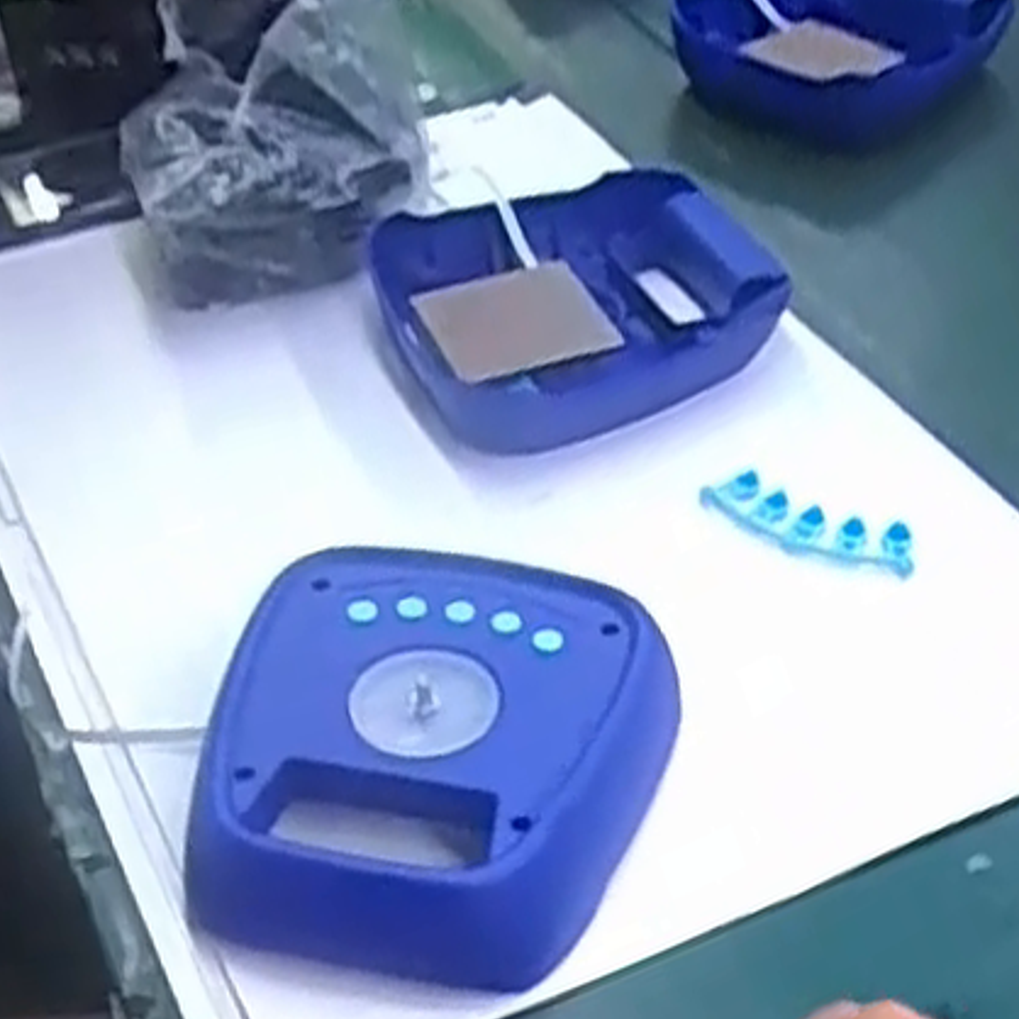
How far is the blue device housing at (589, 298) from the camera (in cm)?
80.6
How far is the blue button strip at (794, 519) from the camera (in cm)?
70.3
